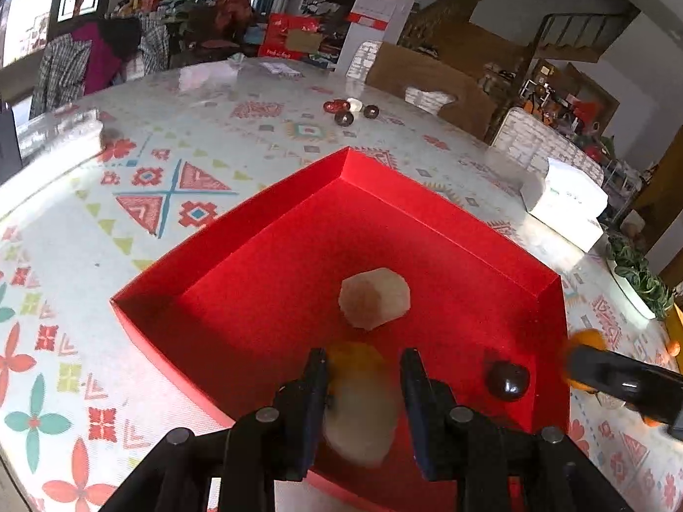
Question: In standard pixel coordinates, does the pale chunk have a smaller x-coordinate than the dark round fruit at column 507, row 380?
Answer: Yes

Question: Once the picture is rotated 180 degrees, which would have the larger top-origin y pixel value, the dark round fruit at column 507, row 380 or the pale chunk?
Answer: The pale chunk

Question: If the arm must stay on the far side of the pale chunk from the dark round fruit at column 507, row 380, which side of the pale chunk should it be on, left or right?
Answer: Left

Question: A horizontal line sweeps up the photo from the bottom edge. Which of the pale chunk or the dark round fruit at column 507, row 380 does it touch first?
Answer: The dark round fruit

